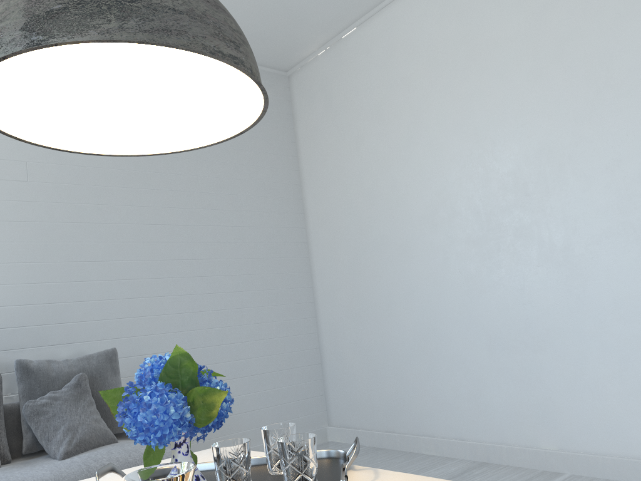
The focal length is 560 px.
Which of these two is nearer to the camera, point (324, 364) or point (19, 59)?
point (19, 59)

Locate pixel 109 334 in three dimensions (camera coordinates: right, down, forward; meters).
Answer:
(-1.59, 0.63, 4.16)

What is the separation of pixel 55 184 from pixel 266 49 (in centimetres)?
228

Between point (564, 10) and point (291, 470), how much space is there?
3373mm

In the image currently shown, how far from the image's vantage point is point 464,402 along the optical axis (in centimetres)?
407

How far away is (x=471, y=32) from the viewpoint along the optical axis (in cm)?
400

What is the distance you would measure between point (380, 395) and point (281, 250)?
162 cm

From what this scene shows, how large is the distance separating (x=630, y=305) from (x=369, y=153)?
7.93 ft

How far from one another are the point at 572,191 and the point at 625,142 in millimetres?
402

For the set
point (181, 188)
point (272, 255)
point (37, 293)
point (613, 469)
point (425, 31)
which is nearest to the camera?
point (613, 469)

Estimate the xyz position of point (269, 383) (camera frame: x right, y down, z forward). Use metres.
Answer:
(-0.46, 1.19, 4.96)

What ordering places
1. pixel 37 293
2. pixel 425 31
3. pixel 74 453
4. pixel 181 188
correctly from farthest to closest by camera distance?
pixel 181 188, pixel 425 31, pixel 37 293, pixel 74 453

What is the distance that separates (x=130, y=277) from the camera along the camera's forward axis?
434 cm

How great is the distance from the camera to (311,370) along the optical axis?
5.27m

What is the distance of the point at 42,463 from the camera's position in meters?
3.01

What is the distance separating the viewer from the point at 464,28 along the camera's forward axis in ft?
13.3

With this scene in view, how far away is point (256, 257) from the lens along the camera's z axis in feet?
16.8

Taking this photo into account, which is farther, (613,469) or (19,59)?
(613,469)

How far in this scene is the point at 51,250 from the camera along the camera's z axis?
401 centimetres

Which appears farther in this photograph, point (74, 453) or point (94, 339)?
point (94, 339)

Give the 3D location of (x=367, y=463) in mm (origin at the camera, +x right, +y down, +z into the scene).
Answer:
(358, 1630, 4259)

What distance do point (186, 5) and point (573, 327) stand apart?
3164 mm

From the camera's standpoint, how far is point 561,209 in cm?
349
